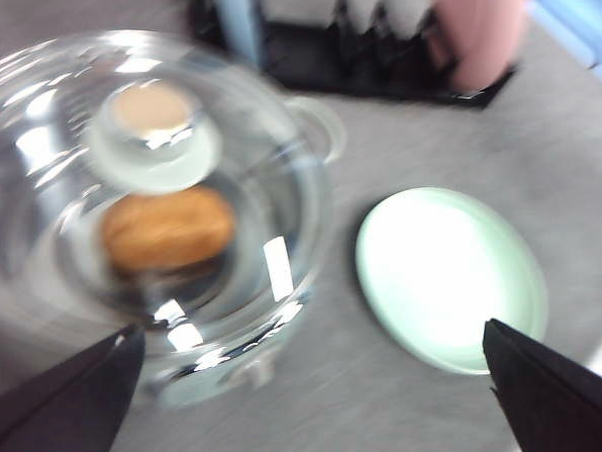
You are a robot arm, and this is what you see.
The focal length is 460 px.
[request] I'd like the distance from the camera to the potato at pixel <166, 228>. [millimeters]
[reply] 324 mm.
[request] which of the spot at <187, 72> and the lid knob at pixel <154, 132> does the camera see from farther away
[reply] The spot at <187, 72> lies farther out.
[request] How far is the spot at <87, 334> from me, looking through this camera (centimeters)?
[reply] It's 24.6 cm away.
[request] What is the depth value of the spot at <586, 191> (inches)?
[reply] The camera is 24.6 in from the spot at <586, 191>.
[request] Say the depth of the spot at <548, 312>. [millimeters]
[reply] I'd say 501 mm.
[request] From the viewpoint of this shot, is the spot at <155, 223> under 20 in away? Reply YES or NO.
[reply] YES
